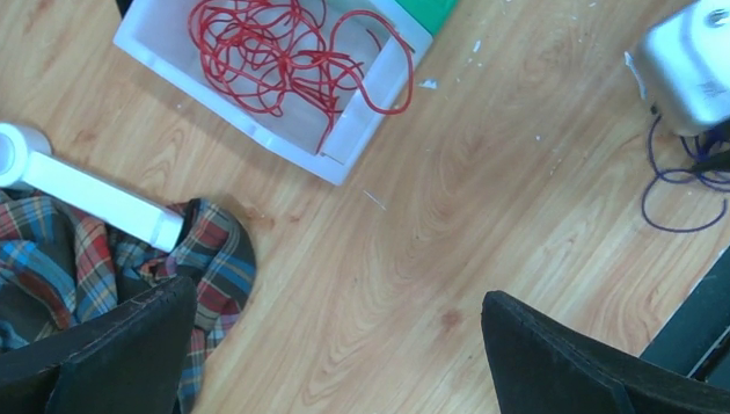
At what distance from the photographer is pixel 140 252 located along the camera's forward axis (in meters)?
0.393

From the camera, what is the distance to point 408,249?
0.375 meters

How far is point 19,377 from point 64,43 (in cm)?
46.4

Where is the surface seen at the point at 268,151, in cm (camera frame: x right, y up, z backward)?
(-7.8, 4.4, -39.9)

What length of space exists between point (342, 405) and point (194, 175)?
0.727 ft

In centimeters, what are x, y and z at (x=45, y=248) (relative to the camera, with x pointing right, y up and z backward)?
(-25.0, -3.3, -37.6)

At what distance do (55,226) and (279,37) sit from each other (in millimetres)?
235

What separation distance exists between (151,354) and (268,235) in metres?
0.286

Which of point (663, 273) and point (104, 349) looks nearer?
point (104, 349)

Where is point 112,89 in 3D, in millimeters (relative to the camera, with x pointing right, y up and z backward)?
(-221, 102, -430)

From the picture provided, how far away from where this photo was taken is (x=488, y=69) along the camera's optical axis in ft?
1.201

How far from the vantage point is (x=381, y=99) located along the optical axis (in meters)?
0.343

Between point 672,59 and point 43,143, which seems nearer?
point 672,59

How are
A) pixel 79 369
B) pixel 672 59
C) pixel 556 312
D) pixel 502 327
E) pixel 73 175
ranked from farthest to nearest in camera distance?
pixel 73 175 → pixel 556 312 → pixel 672 59 → pixel 502 327 → pixel 79 369

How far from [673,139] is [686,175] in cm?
2.5

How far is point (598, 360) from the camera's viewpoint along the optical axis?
0.091m

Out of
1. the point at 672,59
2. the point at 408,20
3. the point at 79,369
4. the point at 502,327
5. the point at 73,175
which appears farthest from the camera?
the point at 73,175

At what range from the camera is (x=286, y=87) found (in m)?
0.390

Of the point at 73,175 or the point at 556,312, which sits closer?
the point at 556,312

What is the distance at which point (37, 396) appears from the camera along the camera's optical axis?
0.229 ft

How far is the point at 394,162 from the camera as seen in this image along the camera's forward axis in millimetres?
378

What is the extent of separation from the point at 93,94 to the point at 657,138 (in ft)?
1.468

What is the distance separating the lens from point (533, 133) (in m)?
0.359
